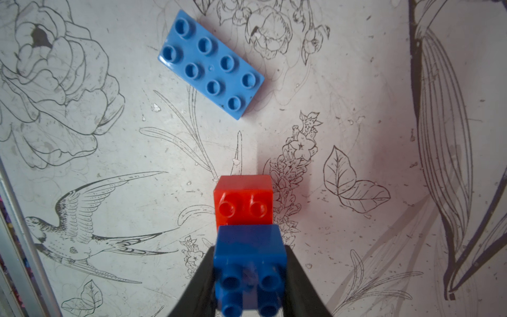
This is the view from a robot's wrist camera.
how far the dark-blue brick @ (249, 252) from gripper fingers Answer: About 0.020 m.
